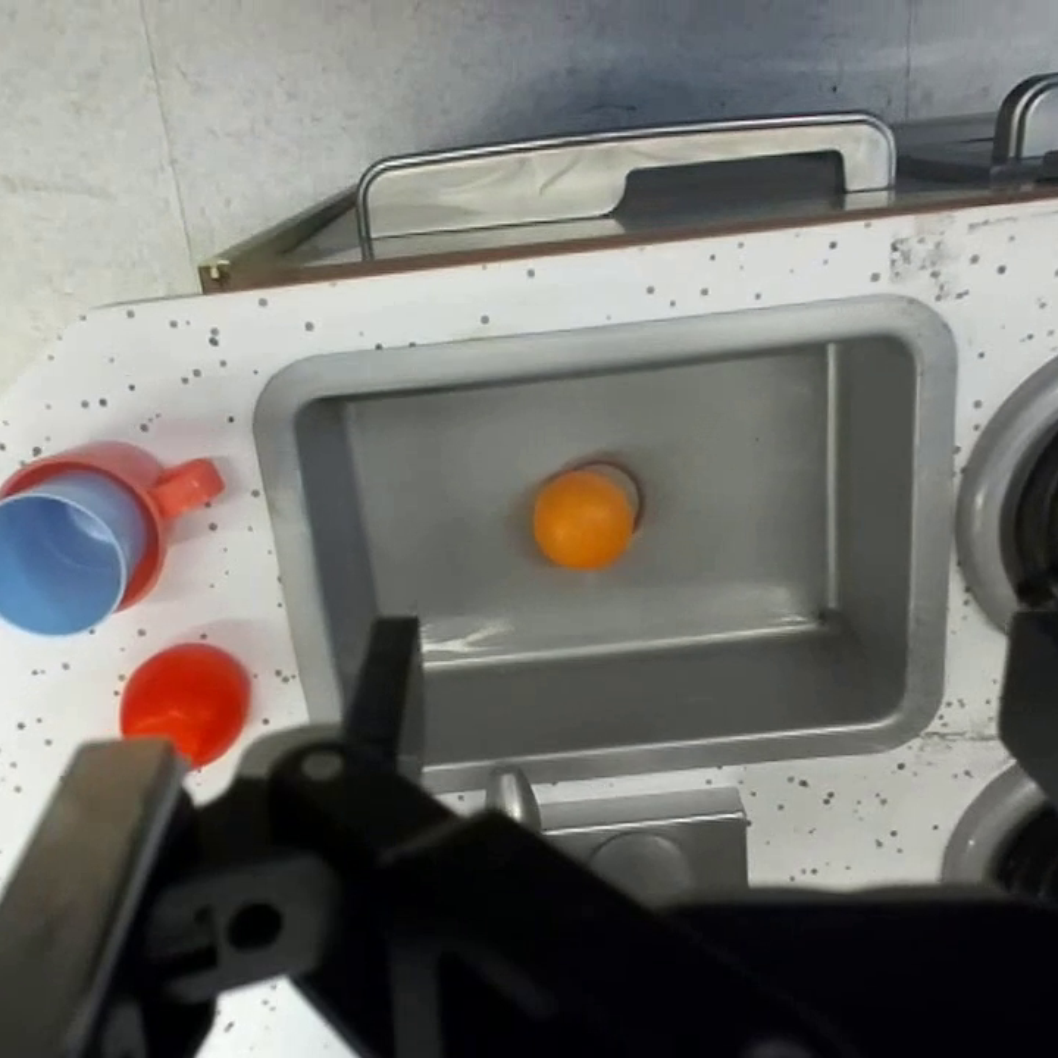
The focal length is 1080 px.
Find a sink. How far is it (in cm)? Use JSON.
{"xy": [711, 428], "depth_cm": 46.0}
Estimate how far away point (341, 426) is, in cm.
45.0
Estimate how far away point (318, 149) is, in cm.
88.5
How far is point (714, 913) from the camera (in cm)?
9.1
